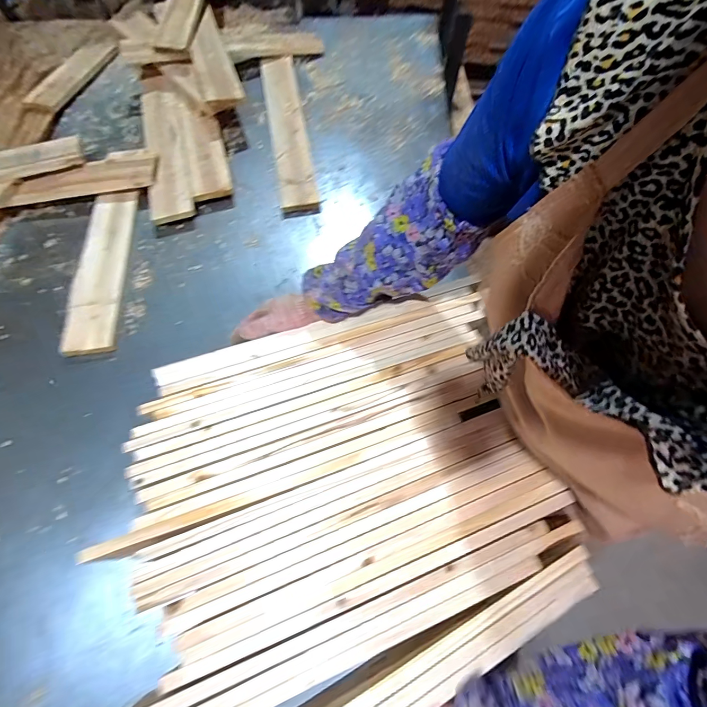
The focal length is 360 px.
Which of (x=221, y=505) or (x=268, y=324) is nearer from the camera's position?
(x=221, y=505)

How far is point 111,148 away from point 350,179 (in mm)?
550

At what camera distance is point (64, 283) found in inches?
26.51

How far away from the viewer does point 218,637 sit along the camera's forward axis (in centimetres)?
38.9

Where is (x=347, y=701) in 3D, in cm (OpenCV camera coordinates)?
(-0.6, 35.5, 37.1)

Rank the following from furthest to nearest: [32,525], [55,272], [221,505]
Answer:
[55,272]
[32,525]
[221,505]

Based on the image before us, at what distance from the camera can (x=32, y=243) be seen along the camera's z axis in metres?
0.707

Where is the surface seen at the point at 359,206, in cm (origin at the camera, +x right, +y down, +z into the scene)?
(1.1, -29.6, 73.5)

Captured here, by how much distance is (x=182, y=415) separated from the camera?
19.38 inches

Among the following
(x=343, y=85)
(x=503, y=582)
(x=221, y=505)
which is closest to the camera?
(x=503, y=582)

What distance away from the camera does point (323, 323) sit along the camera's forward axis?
1.792ft

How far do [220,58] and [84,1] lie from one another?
0.970 metres

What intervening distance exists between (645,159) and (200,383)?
0.509 m

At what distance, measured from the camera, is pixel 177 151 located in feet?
2.501

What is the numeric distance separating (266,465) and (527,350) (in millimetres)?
363

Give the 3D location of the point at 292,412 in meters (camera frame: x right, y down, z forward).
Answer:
(-0.083, 0.080, 0.494)

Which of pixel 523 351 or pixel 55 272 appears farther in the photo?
pixel 55 272

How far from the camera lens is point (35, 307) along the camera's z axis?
649mm

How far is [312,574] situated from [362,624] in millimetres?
72

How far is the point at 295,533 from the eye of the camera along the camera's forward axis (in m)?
0.431

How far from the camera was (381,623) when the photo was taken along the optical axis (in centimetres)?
39.2

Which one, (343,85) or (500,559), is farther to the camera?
(343,85)

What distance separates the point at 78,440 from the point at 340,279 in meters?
0.473
